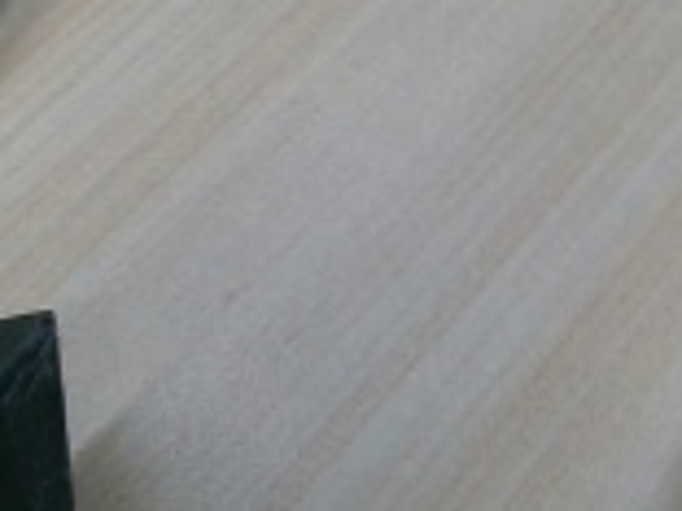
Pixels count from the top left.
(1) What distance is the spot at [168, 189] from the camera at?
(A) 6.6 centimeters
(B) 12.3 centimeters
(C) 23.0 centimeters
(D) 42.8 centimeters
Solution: B
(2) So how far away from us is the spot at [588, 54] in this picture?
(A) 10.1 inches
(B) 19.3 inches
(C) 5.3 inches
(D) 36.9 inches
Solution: C
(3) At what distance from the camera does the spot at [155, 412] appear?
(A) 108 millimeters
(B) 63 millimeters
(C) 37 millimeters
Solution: A
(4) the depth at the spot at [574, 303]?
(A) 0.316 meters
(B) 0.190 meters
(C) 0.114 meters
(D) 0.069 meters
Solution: C
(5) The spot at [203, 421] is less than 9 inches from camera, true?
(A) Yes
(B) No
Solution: A
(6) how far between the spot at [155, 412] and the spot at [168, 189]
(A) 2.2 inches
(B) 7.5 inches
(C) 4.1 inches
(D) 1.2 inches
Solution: D
